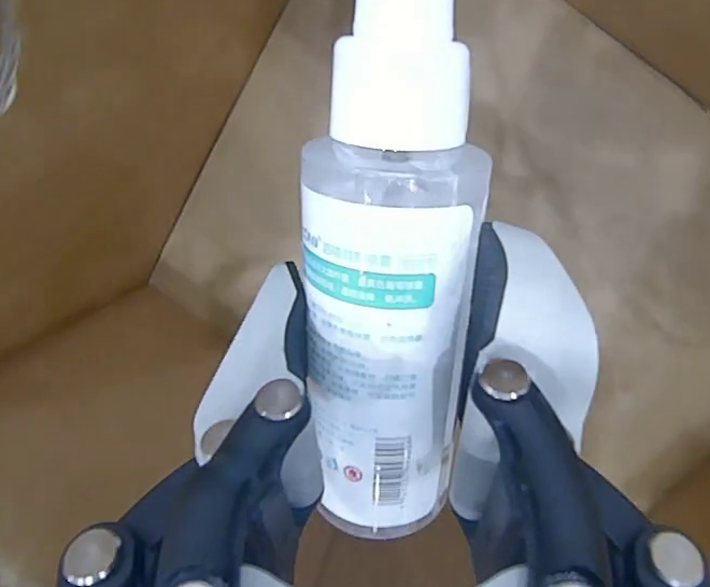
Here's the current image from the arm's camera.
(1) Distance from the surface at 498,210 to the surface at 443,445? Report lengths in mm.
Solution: 141 millimeters
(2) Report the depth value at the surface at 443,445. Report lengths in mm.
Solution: 123 millimeters
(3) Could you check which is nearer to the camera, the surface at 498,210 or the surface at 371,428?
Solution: the surface at 371,428
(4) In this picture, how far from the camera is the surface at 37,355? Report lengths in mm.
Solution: 216 millimeters
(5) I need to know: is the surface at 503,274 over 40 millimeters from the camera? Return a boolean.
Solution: true
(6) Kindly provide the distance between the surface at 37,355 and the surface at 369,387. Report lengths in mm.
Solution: 166 millimeters
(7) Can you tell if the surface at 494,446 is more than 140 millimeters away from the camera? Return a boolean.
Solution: false
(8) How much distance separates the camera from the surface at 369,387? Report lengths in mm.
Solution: 109 millimeters
